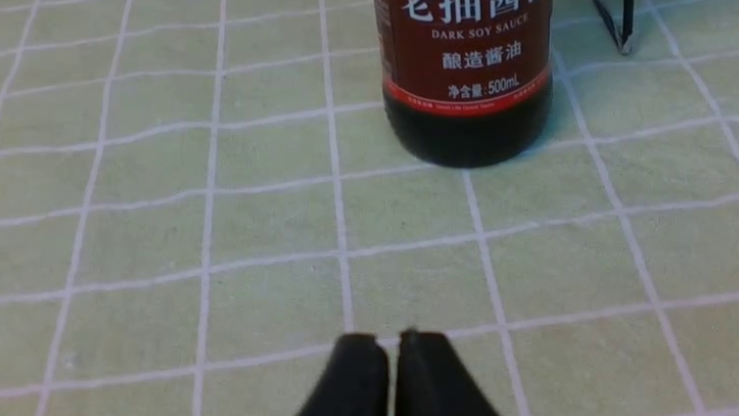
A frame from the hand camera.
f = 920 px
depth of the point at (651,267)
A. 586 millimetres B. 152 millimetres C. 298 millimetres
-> C
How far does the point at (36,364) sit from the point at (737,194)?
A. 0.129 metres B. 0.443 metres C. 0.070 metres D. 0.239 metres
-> D
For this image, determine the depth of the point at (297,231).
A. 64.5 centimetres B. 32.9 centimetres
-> B
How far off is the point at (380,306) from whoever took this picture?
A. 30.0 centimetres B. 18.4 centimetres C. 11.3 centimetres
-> A
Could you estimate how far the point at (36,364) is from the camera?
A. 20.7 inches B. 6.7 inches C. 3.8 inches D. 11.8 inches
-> D
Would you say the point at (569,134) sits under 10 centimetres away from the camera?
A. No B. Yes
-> A
